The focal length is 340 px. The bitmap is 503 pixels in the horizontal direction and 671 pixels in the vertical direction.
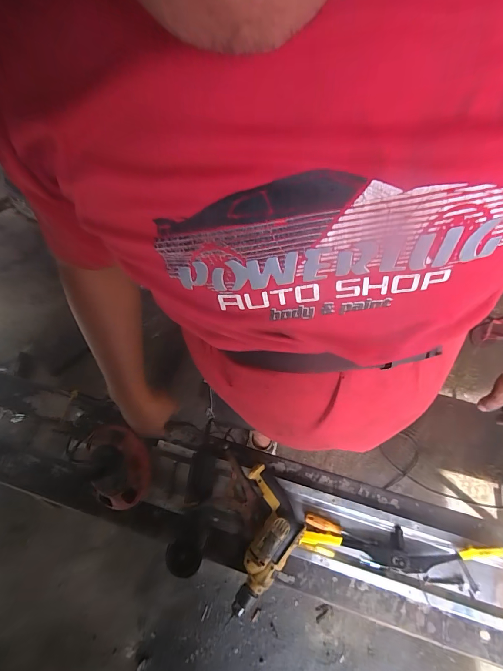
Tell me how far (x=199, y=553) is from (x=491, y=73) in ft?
2.831

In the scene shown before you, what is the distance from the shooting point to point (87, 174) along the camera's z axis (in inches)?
8.37

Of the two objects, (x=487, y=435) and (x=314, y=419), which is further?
(x=487, y=435)

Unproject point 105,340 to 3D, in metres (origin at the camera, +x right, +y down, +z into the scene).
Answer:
(-0.214, 0.007, 0.496)

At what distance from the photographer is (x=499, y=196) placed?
183 millimetres

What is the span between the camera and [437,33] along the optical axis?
0.461ft

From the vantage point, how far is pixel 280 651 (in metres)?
1.098

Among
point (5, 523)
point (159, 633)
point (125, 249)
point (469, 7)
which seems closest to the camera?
point (469, 7)

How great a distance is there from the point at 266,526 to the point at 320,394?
60.6 centimetres

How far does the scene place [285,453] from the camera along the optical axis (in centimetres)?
133.0

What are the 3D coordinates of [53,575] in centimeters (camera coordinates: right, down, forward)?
(-71.6, 86.5, 122.1)

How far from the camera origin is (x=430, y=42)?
14.2cm

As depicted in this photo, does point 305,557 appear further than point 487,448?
No

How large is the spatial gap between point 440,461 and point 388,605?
0.723 m

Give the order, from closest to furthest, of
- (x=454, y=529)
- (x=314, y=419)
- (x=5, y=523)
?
(x=314, y=419)
(x=454, y=529)
(x=5, y=523)

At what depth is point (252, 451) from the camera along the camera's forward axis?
0.882 meters

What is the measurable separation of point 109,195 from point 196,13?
0.475 feet

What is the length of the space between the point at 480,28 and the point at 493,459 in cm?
158.2

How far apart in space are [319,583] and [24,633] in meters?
1.043

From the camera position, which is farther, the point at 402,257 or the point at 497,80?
the point at 402,257

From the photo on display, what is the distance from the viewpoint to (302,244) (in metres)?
0.211

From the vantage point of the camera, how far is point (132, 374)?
529mm

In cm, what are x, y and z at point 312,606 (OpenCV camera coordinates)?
(20.6, 91.4, 114.1)
